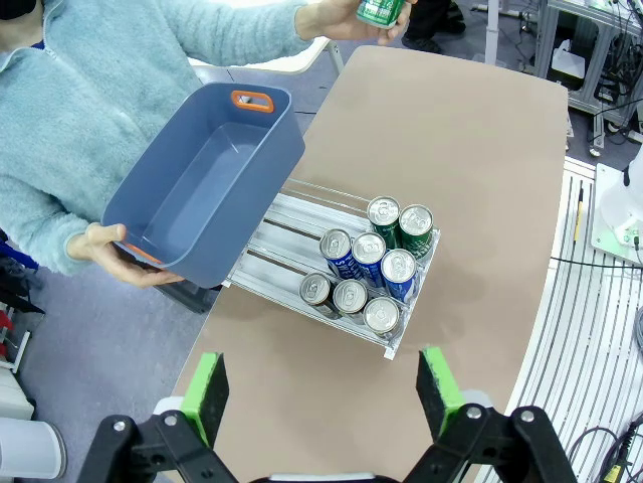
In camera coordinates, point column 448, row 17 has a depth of 209.9 cm.
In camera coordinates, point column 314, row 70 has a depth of 227.8 cm.
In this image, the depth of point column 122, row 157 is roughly 56.8 cm.
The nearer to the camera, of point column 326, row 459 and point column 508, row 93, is point column 326, row 459.
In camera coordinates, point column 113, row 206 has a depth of 47.5 cm.
